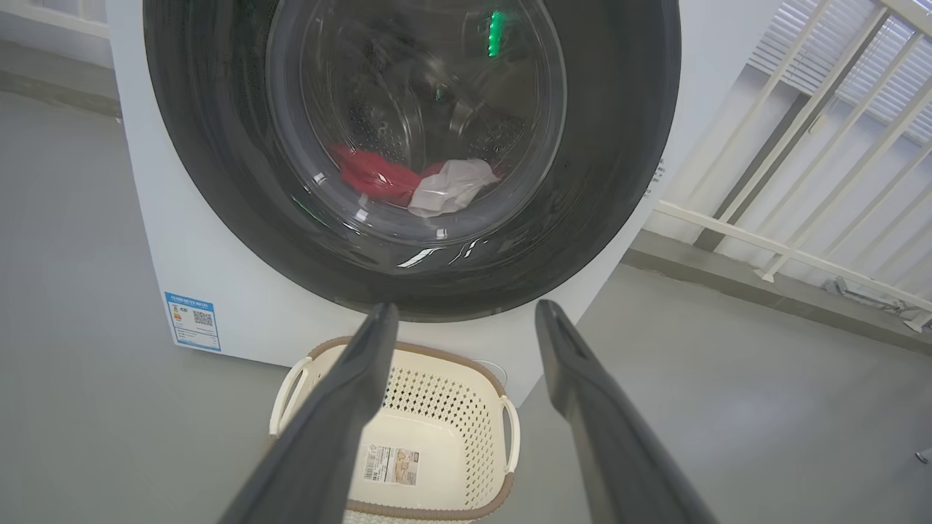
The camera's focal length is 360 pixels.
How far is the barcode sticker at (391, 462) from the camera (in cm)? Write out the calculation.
Physical size ≈ 4.8 cm
Edges: (389, 482), (393, 448)
Apparent size = √((393 - 389)² + (482 - 448)²) = 34 px
Depth = focal length · physical size / apparent size = 360 · 4.8 / 34 = 50.8 cm
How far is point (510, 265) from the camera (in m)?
0.410
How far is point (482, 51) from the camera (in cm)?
38.4
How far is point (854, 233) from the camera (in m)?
1.283
